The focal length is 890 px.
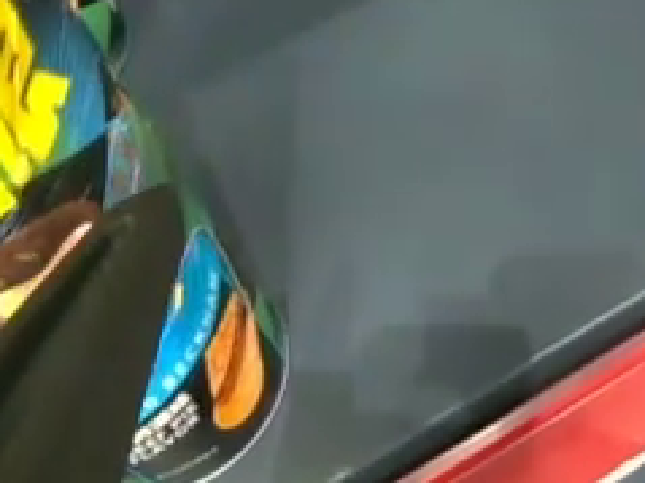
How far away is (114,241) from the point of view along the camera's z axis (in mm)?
113

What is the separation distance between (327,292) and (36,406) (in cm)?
15.5

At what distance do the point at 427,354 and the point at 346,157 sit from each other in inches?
2.67

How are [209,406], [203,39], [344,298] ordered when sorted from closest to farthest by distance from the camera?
[209,406], [344,298], [203,39]

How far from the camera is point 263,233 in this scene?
0.258 m

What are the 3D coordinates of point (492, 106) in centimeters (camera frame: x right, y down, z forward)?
(5.1, -4.0, 26.2)

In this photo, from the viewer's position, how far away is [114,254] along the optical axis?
4.37 inches

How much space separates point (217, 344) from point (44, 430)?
10.4 cm

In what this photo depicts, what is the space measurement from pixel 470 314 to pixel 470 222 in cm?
2.8

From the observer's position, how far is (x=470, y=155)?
0.836 feet

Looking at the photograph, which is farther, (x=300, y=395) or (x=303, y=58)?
(x=303, y=58)

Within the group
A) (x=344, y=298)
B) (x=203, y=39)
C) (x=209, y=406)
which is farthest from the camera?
(x=203, y=39)

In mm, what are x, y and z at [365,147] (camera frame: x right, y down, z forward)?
(13, -28, 265)

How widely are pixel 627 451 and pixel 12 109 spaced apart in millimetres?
176

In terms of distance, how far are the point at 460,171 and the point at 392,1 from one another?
0.232ft

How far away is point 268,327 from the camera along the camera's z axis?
224 mm

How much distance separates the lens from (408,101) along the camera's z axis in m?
0.269

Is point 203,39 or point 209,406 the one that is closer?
point 209,406

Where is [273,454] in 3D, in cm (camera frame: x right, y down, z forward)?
(-1.2, 5.3, 22.5)

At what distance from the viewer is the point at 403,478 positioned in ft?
0.692

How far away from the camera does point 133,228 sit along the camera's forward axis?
0.116 m

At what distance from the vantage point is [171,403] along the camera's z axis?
0.622ft
